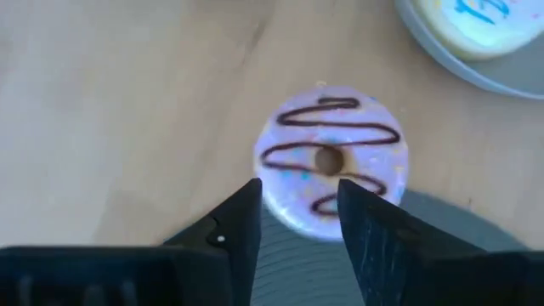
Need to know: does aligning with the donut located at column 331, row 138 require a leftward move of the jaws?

No.

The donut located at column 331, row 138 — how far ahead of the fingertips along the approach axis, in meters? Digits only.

0.052

